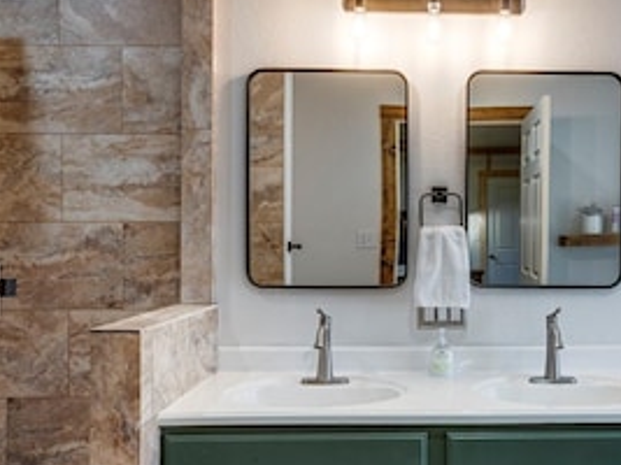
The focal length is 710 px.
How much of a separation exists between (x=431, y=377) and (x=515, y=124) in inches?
37.0

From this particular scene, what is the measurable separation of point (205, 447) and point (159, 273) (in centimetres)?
79

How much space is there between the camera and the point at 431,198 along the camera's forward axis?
248 cm

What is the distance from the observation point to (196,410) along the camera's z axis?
208 cm

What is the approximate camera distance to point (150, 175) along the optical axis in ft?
8.73

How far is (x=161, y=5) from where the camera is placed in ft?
8.70

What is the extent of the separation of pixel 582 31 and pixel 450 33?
1.57 feet

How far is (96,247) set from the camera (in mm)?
2681

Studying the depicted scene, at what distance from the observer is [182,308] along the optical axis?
8.22 ft

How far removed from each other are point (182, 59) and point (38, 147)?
599 mm

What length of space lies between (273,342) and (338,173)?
645 mm

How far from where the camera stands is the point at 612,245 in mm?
2364

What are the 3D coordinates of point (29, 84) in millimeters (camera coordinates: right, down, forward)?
(-961, -521, 2730)

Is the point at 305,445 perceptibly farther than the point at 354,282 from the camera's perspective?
No

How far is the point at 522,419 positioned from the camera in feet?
6.26

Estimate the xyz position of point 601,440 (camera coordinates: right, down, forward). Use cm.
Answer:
(82, 59, 189)

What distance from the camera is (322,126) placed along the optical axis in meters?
2.53

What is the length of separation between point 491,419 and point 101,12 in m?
1.94

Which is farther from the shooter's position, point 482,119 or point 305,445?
point 482,119

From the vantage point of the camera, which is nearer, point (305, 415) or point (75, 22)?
point (305, 415)

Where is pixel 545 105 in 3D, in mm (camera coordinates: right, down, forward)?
(838, -453, 2406)
